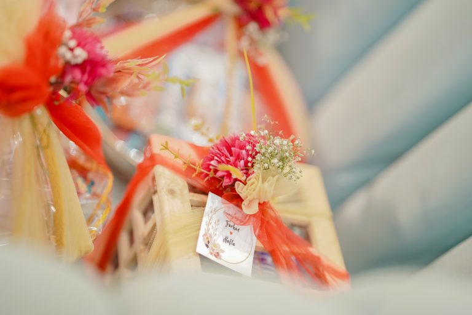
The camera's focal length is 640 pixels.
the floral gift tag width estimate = 5 cm
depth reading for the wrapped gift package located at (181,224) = 60 cm
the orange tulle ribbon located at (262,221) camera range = 62 cm
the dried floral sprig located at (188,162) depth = 63 cm
